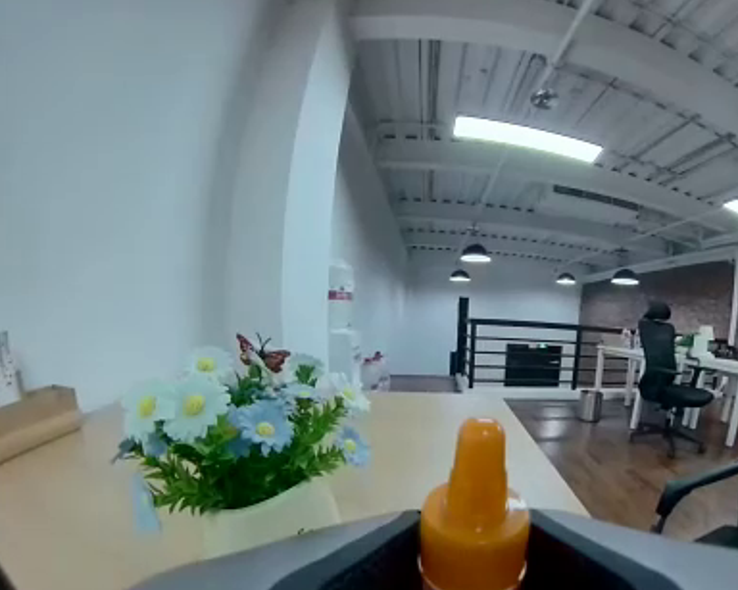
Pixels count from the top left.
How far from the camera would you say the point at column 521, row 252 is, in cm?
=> 475.5 cm
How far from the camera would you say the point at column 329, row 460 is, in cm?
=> 17.0 cm
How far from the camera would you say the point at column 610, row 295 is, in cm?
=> 402.3 cm
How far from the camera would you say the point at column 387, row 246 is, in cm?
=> 439.2 cm
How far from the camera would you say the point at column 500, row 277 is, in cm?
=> 479.0 cm
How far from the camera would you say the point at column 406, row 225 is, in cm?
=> 541.7 cm
